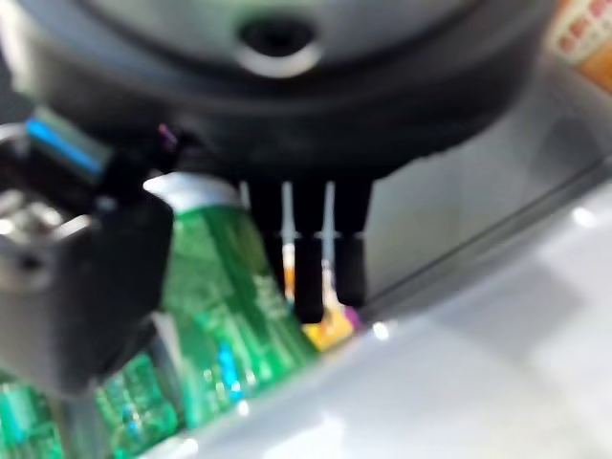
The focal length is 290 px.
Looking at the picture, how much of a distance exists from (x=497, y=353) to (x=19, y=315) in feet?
0.306

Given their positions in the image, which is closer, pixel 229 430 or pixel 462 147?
pixel 229 430

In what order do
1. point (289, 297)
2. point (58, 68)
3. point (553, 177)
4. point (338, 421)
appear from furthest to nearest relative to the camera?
point (553, 177) > point (289, 297) > point (338, 421) > point (58, 68)

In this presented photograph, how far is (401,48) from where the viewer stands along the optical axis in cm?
4.6

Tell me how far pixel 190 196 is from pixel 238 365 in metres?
0.046

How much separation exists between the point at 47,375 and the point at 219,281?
37 millimetres

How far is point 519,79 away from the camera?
0.228 feet

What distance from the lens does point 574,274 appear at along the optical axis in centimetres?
7.7

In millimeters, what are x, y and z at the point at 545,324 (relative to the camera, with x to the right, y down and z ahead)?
(56, 20, 68)

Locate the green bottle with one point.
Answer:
(214,295)

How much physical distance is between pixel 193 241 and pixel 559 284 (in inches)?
3.81

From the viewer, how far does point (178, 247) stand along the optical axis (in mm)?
74

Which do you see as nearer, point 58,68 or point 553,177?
point 58,68

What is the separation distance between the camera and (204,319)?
0.071 metres

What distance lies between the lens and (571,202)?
219mm

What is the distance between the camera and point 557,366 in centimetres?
5.8

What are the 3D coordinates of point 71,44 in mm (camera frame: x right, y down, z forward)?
(-33, -27, 40)

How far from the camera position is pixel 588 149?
22.7 cm
